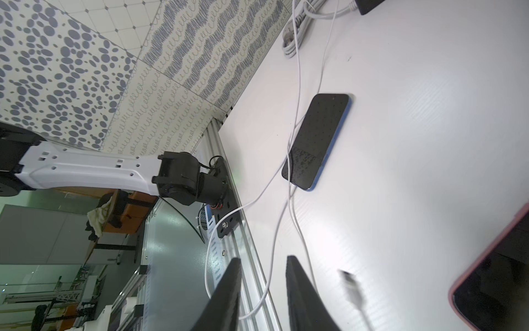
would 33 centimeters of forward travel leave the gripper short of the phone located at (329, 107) no
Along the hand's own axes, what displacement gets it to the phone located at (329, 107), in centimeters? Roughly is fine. right: 10 centimeters, up: 3 centimeters, forward: 23 centimeters
